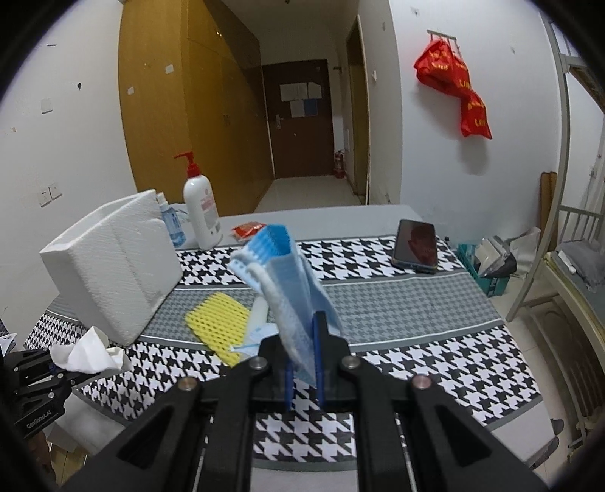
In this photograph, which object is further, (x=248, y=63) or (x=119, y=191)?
(x=248, y=63)

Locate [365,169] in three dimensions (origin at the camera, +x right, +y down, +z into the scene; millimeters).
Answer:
(750, -1060, 2585)

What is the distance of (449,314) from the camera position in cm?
24.7

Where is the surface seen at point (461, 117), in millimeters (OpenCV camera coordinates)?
(924, -818, 924)

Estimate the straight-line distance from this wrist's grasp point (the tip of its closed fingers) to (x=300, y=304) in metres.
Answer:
0.030

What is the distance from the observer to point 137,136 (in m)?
1.161

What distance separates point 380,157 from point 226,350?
1702 millimetres

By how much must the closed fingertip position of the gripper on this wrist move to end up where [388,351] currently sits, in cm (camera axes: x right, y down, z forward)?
(9.1, 6.3, 9.2)

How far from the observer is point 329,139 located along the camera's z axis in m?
3.402

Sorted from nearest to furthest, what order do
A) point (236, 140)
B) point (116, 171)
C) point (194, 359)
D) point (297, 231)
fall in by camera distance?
1. point (194, 359)
2. point (297, 231)
3. point (116, 171)
4. point (236, 140)

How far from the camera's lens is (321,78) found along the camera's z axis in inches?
111.20

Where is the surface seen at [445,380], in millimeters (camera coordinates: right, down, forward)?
(144, 123, 177)

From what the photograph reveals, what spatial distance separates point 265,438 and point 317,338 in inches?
5.59

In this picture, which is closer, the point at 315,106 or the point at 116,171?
the point at 116,171

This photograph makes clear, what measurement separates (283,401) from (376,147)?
1899mm

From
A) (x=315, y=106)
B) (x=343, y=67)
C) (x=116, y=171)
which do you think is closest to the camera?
(x=116, y=171)

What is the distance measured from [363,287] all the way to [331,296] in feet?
0.156

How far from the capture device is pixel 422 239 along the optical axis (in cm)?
37.8

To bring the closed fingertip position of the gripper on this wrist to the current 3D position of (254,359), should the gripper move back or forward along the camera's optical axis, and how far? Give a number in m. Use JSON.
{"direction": "back", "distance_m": 0.052}

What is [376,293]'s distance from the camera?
0.299 metres

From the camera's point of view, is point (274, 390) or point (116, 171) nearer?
point (274, 390)

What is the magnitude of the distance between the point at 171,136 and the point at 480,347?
5.612ft

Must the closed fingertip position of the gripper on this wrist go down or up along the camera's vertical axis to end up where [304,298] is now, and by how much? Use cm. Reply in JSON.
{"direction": "up", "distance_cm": 1.8}

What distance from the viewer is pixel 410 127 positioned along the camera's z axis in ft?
3.360

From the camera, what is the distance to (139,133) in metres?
1.153

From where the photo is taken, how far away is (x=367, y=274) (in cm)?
33.4

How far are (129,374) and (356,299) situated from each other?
1.033ft
